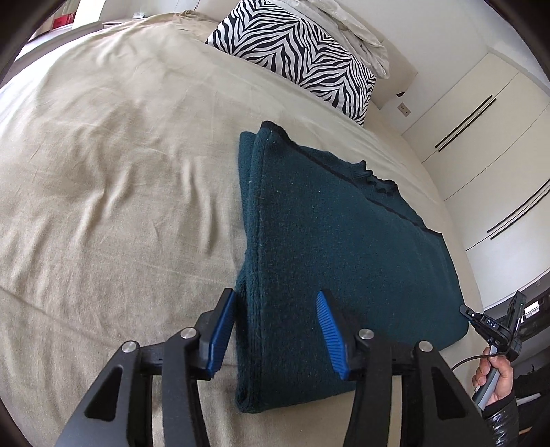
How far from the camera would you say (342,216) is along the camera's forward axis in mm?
210

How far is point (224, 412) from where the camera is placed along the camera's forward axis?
0.091 metres

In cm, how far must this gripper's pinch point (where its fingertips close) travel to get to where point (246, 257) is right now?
3.0

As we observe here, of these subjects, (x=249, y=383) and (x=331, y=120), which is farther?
(x=331, y=120)

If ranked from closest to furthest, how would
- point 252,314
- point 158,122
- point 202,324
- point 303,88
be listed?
point 202,324 < point 252,314 < point 158,122 < point 303,88

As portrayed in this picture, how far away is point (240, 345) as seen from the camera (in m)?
0.113

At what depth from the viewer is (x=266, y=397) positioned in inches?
3.78

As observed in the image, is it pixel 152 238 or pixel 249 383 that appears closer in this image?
pixel 249 383

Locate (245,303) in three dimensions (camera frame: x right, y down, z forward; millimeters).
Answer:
(-18, 39, 123)

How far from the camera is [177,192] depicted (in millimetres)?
149

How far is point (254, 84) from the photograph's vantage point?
0.321 meters

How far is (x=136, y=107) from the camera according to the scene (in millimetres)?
160

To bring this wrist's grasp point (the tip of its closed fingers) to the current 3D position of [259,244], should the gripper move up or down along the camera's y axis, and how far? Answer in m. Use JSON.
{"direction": "up", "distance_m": 0.031}

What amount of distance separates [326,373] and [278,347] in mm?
43

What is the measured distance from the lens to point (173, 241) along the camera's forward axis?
13.0 cm

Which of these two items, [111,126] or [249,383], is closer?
[249,383]

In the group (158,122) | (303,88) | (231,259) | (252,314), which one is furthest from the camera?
(303,88)

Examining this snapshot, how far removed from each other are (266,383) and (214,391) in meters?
0.032

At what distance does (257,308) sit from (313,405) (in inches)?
3.49

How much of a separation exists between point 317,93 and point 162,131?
58.1cm

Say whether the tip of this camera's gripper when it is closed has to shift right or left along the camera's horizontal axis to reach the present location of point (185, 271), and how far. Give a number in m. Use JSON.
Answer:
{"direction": "left", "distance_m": 0.056}

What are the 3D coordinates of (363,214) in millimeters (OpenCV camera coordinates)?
(105, -29, 235)

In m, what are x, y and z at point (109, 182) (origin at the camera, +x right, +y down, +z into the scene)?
(-0.123, -0.042, 0.117)

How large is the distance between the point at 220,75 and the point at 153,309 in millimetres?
373

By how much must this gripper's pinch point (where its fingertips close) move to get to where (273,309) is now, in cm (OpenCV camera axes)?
(-0.1, 0.9, -0.5)

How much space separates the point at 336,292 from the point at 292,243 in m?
0.053

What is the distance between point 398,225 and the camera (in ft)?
0.910
